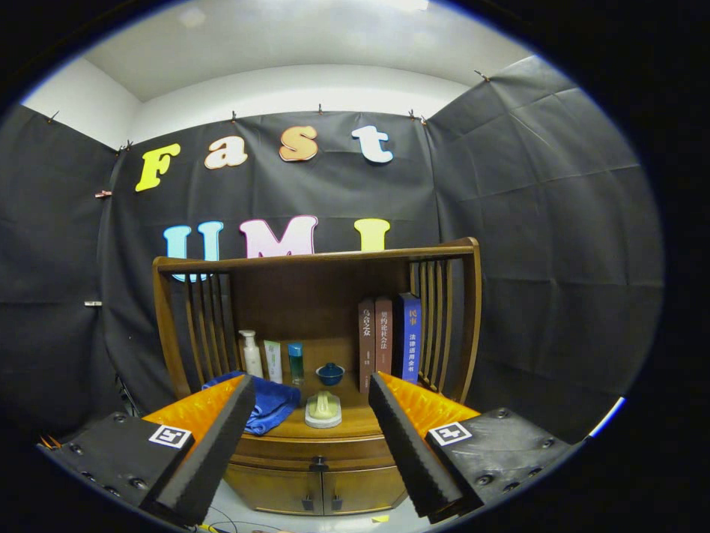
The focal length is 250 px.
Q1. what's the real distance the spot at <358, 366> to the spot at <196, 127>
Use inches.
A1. roughly 66.7 inches

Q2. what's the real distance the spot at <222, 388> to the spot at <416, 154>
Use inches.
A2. roughly 59.9 inches

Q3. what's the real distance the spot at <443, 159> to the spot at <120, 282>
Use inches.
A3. roughly 76.4 inches

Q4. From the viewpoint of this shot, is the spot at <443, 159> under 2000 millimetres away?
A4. yes

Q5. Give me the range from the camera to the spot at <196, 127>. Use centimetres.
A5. roughly 104.5 centimetres

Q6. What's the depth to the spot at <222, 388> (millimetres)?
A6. roughly 102 millimetres

